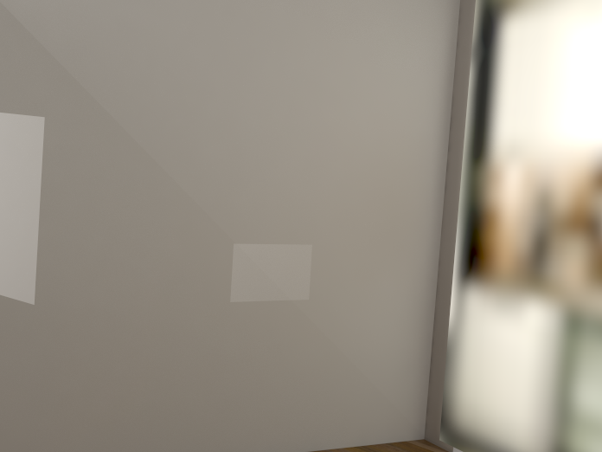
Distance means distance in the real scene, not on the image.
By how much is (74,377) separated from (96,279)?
18.3 inches

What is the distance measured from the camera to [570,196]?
12.3 ft

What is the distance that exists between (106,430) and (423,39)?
2.71m

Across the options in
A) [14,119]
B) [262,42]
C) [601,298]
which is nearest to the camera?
[14,119]

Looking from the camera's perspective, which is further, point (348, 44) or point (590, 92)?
point (348, 44)

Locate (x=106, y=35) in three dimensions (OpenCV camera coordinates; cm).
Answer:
(-90, -88, 349)

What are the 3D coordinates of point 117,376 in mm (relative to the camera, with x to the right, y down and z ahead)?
(-875, 713, 3650)

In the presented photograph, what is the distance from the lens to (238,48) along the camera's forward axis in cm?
383

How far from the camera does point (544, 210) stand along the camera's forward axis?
387cm

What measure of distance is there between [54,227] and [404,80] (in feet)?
6.88

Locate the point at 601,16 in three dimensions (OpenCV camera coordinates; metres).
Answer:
(1.41, -0.99, 3.62)

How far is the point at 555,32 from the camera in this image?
12.6 ft

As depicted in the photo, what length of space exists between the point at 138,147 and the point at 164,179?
200 millimetres

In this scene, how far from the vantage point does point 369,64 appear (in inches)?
166

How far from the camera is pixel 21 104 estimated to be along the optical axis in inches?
131

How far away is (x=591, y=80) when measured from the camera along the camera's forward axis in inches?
144

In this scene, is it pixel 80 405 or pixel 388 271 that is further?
pixel 388 271

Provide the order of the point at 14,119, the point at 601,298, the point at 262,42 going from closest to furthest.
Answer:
the point at 14,119 < the point at 601,298 < the point at 262,42

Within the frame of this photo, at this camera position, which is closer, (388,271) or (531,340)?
(531,340)

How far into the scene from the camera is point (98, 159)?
3.52m

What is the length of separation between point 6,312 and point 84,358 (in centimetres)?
42

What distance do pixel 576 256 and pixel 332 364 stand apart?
141 cm

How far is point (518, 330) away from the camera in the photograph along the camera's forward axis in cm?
399
